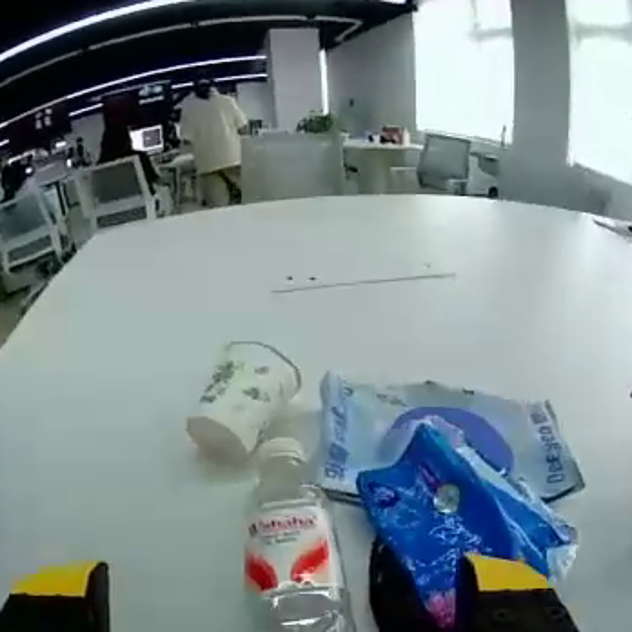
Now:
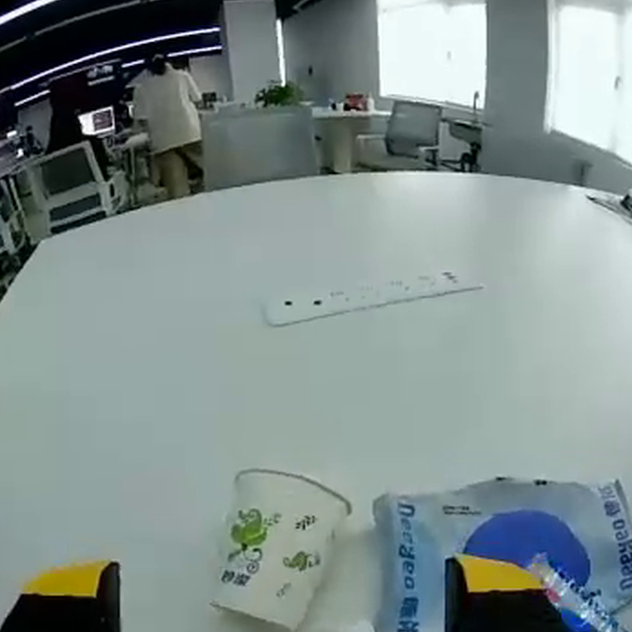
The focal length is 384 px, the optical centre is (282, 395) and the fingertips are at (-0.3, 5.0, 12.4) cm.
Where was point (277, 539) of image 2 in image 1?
[240, 377]
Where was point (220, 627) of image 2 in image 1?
[194, 462]
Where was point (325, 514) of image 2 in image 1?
[278, 370]
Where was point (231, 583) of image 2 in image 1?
[204, 403]
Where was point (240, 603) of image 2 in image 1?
[207, 413]
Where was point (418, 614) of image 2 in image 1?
[346, 463]
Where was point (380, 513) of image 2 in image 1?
[324, 390]
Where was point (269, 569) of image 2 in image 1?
[231, 393]
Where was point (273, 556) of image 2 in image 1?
[235, 386]
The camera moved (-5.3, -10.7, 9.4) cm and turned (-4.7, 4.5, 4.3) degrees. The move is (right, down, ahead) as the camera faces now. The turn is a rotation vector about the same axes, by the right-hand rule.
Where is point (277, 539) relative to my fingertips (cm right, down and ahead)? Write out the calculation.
Match in image 1: (240, 377)
Lens distortion: small
Corrected for the turn = (240, 377) rotated by (4.7, -4.5, -4.3) degrees = (206, 349)
Disparity in y = 349 - 539 = -190 px
Pixels from centre = 349 - 395 = -46 px
Depth = (focal length × move down - pixels from centre × move ahead) / disparity = (384 × (-10.7) - (-46) × 9.4) / (-190) = (-4108.8 - (-432.4)) / (-190) = -3676.4 / (-190) = 19.3 cm
Right of the camera ≈ -0.3 cm
Down from the camera ≈ 7.7 cm
From the fingertips = (right, down, depth) - fingertips = (-0.3, 7.7, 19.3) - (-0.3, 5.0, 12.4) = (0.0, 2.7, 6.9) cm
Between the fingers? no
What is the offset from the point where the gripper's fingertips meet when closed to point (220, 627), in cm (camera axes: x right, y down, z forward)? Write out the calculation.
Match in image 1: (194, 462)
Lens distortion: too large to triangulate
Depth by eye ≈ 20.6 cm
Right of the camera ≈ -3.9 cm
Down from the camera ≈ 14.5 cm
From the fingertips = (right, down, depth) - fingertips = (-3.9, 14.5, 20.6) - (-0.3, 5.0, 12.4) = (-3.6, 9.5, 8.2) cm
Between the fingers? no
